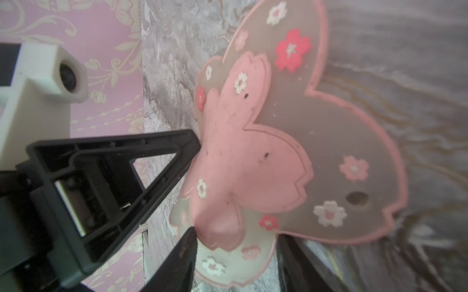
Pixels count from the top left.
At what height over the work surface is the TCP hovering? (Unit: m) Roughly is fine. 0.02 m.
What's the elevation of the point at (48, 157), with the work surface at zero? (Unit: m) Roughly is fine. 0.09 m.
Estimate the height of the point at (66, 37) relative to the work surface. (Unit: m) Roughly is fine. 0.09 m.
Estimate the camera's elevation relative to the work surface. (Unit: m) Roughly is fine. 0.08 m.
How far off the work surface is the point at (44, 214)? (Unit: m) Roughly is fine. 0.10 m.
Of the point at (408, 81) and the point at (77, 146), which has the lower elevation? The point at (408, 81).
